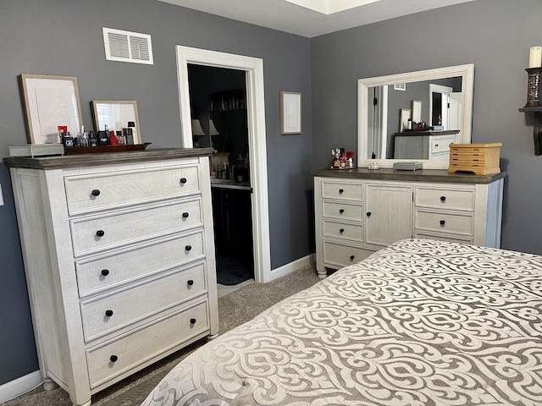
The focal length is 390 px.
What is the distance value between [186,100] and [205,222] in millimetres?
1025

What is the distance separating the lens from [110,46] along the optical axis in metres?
2.54

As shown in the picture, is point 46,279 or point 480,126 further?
point 480,126

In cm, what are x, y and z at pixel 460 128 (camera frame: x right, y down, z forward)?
(156, -61, 325)

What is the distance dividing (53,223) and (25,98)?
2.67 ft

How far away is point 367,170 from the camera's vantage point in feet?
11.9

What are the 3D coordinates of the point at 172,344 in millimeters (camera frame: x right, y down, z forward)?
(-616, 886, 2461)

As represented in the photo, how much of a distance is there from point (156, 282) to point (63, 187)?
767 mm

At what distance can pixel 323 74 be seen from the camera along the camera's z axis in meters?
4.03

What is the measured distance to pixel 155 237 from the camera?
2303 millimetres

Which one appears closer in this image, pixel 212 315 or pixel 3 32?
pixel 3 32

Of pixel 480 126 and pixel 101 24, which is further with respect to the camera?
pixel 480 126

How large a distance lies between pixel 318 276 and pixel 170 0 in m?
2.75

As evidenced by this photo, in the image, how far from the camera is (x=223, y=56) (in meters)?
3.23

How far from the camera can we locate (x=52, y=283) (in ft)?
6.63

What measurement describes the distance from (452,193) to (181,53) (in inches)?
89.5

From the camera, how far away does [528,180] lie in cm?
299

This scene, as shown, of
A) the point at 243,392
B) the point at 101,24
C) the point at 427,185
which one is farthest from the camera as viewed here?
the point at 427,185

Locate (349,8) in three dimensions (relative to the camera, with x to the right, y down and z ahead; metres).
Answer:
(0.64, -1.58, 3.21)

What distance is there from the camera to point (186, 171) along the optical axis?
2.43 m

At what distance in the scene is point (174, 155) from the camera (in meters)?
2.32

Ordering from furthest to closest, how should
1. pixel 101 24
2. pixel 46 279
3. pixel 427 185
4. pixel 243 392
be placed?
pixel 427 185, pixel 101 24, pixel 46 279, pixel 243 392

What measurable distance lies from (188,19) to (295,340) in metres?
2.62
